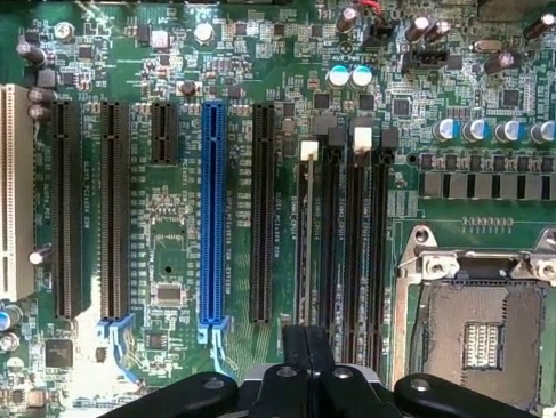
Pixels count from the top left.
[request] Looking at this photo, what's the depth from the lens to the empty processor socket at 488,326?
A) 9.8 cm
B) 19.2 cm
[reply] B
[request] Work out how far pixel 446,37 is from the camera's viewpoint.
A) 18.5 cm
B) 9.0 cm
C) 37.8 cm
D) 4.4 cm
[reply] A
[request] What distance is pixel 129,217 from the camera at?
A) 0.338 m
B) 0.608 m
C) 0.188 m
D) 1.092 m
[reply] C
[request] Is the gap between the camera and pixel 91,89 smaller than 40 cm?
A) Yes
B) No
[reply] A
